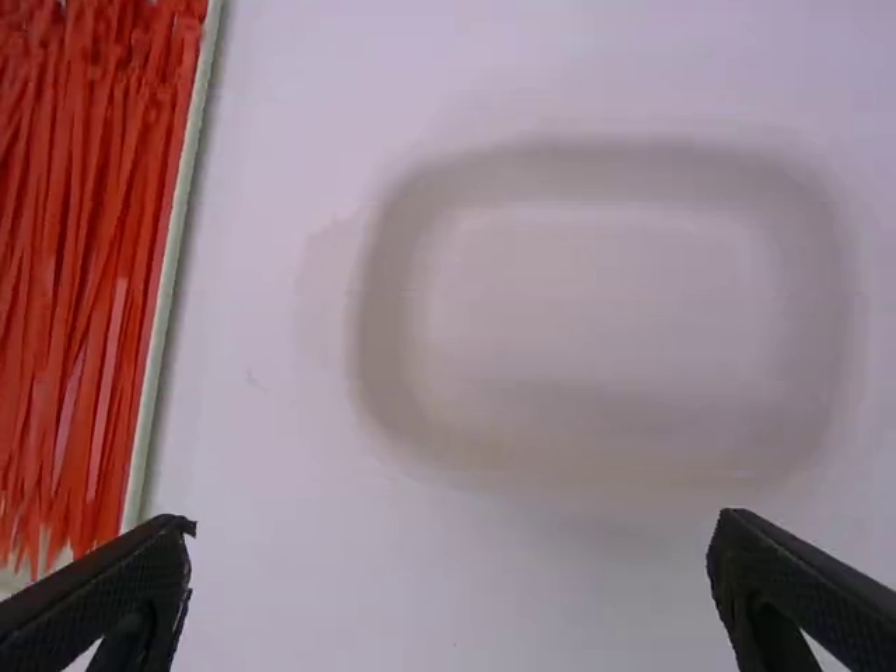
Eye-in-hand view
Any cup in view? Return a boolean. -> false
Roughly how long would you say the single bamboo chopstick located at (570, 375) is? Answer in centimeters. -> This photo doesn't show any single bamboo chopstick.
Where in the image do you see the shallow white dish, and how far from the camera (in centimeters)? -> (602, 322), 24.0 cm
